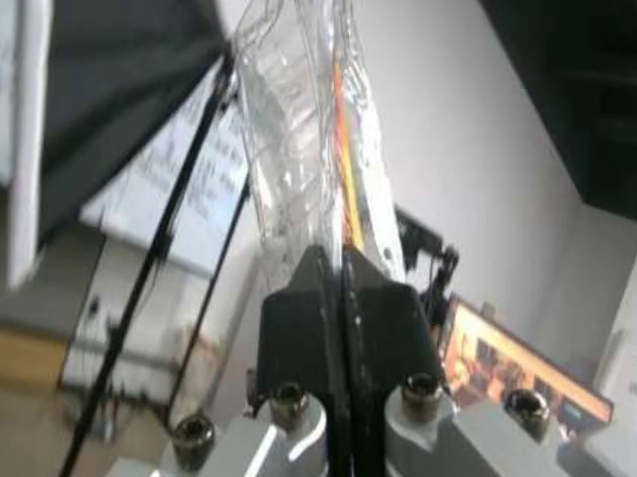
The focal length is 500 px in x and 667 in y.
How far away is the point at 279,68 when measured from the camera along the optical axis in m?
0.172

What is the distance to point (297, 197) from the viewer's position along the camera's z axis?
0.167m

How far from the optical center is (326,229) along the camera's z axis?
155mm

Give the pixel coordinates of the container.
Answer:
[306, 123]

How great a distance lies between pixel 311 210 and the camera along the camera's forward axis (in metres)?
0.162

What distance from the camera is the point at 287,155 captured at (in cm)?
17.0
